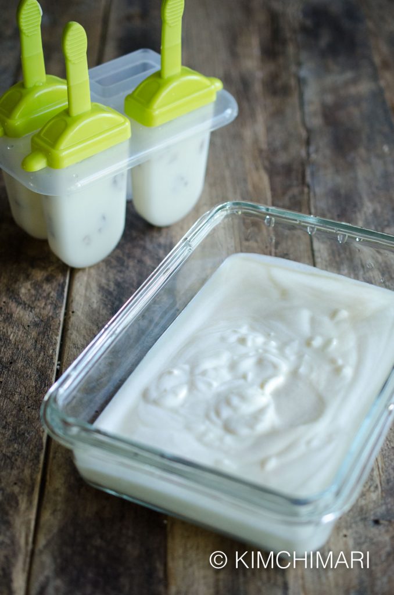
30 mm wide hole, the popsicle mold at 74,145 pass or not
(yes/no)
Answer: No
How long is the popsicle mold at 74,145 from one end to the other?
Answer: It comes to about 143 mm.
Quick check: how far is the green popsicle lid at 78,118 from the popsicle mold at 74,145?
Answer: Just about 16 mm.
